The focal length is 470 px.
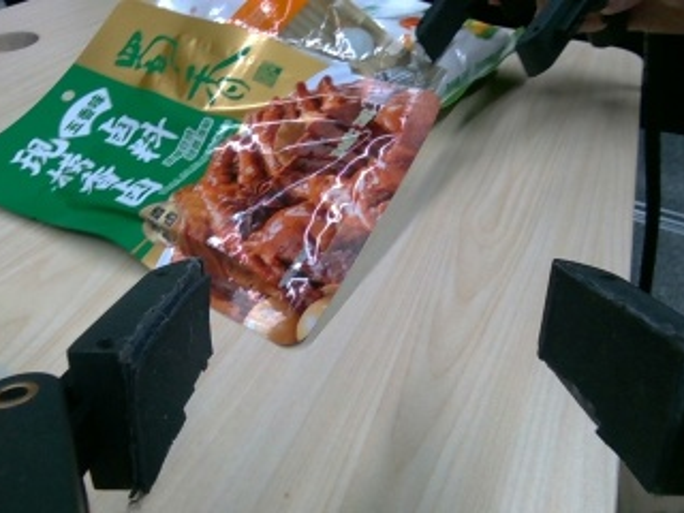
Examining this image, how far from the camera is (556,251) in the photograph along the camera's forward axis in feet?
0.779

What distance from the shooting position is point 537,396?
0.181 metres

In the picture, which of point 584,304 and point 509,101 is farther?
point 509,101

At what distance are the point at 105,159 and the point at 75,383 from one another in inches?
9.00

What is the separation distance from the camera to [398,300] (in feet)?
0.698

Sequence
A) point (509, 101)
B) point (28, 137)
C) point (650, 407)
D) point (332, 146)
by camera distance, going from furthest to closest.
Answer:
point (509, 101), point (28, 137), point (332, 146), point (650, 407)

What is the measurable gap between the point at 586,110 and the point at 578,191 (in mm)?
105

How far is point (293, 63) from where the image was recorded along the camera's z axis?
10.80 inches

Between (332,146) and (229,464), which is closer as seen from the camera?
(229,464)

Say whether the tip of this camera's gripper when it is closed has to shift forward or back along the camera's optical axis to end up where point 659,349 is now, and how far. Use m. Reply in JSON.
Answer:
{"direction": "back", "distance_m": 0.044}

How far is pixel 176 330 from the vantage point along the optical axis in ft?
0.262

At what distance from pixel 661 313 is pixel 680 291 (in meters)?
1.216

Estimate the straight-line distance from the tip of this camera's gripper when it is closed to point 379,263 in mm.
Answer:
115

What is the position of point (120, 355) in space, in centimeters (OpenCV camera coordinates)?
(-3.1, 1.4, 6.5)

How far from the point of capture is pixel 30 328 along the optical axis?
19.7cm

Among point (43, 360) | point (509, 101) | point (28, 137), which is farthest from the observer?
point (509, 101)

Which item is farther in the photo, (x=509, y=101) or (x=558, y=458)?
(x=509, y=101)

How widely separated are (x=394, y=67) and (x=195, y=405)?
229mm

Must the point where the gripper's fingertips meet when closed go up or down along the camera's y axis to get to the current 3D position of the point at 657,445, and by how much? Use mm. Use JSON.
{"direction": "down", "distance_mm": 21}

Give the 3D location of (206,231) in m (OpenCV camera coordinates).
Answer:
(-0.065, -0.012, 0.220)

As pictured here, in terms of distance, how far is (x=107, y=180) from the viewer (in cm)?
24.8

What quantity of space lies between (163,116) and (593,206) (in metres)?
0.253

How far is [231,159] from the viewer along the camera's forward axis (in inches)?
9.80

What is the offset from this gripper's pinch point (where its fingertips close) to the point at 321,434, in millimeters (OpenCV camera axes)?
(-15, 57, 55)

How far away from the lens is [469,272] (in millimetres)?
226

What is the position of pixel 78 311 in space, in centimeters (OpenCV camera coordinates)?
(-11.8, 2.4, 20.4)

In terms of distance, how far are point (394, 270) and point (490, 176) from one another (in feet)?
0.332
